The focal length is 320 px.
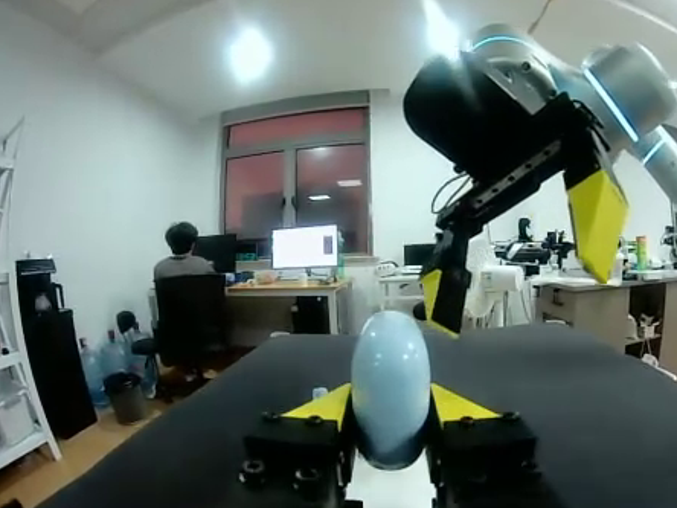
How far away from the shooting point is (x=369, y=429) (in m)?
0.09

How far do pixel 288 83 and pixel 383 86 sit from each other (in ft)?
2.84

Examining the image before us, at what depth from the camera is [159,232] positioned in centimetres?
254.5

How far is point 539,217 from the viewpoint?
2.28 metres

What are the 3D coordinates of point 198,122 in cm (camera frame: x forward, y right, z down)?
(310.5, -158.2, -143.0)

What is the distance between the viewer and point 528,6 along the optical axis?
4.529 ft

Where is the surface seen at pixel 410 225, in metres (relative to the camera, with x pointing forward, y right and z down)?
(2.638, 0.603, -0.246)

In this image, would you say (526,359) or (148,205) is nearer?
(526,359)

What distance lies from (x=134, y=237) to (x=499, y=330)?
2.63m

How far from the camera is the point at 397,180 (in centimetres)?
268.0

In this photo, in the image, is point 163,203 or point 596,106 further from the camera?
point 163,203

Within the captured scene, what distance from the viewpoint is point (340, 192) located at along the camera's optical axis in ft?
9.37

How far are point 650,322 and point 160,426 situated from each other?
1983 millimetres

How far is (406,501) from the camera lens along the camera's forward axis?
173 millimetres

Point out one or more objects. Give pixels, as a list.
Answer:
- case (391, 385)

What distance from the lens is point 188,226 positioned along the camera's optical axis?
1926mm

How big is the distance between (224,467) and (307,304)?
2.00 metres

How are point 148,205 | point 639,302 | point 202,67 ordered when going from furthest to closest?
point 148,205, point 202,67, point 639,302
